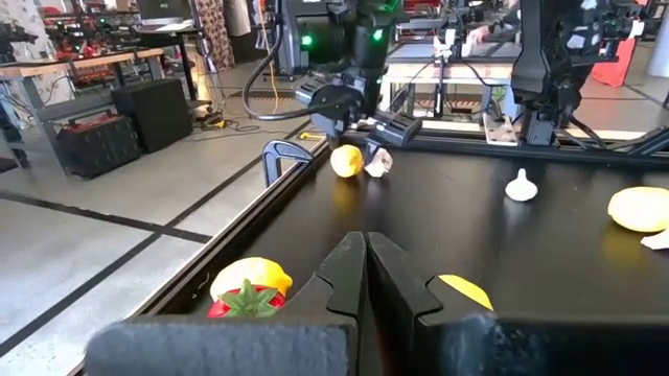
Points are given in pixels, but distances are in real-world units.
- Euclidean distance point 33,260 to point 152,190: 0.83 m.
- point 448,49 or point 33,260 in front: Point 448,49.
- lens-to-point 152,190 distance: 2.48 m.
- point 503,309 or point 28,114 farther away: Point 28,114.
